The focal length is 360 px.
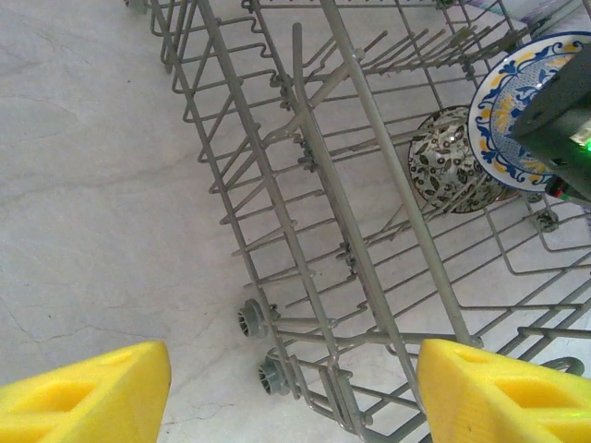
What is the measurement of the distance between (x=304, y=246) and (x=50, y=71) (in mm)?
284

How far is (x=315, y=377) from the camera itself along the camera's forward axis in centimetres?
34.8

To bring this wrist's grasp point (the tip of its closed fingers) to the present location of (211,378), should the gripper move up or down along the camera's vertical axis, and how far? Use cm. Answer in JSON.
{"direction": "down", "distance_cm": 9.9}

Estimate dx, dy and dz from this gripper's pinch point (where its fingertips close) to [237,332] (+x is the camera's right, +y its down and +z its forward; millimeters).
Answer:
(-48, 65, 236)

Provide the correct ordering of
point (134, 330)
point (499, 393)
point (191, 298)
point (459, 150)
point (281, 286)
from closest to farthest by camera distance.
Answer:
point (499, 393)
point (134, 330)
point (191, 298)
point (281, 286)
point (459, 150)

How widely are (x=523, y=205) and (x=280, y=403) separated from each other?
0.451m

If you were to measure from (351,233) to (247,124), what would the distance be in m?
0.089

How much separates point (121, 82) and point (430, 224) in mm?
373

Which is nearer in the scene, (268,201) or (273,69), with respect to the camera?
(268,201)

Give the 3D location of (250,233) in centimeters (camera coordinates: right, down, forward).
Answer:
(-3.9, 1.0, 35.8)

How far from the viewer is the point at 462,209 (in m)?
0.421

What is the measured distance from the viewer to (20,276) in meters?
0.273

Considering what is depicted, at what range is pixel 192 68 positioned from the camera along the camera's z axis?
0.375m

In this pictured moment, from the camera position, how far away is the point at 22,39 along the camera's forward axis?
0.315 m

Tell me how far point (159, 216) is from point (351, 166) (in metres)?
0.225

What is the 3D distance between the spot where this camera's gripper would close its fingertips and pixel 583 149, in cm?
11.8

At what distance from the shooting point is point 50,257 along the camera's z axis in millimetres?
284

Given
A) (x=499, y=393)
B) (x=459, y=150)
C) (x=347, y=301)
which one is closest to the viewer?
(x=499, y=393)

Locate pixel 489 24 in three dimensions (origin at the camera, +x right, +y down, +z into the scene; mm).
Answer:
(355, -352, 637)

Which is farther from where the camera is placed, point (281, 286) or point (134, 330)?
point (281, 286)

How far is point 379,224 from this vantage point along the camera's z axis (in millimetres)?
425

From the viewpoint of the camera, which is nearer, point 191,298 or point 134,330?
point 134,330

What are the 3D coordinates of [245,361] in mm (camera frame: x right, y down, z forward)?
(-40, 125, 325)

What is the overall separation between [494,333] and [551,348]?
11.3 cm

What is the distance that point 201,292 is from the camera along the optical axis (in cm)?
32.5

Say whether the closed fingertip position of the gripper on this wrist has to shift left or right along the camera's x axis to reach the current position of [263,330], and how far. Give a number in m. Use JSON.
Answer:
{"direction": "left", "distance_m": 0.024}

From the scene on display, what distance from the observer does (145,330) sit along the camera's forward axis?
29.8cm
